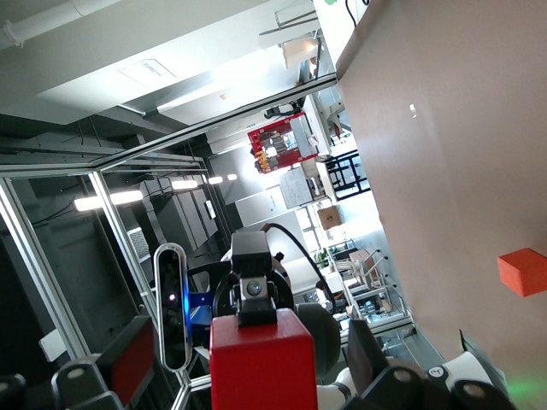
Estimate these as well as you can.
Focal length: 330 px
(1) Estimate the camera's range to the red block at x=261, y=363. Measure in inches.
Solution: 5.2
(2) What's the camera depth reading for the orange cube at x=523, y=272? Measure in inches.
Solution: 19.5
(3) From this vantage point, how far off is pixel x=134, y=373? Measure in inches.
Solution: 5.1
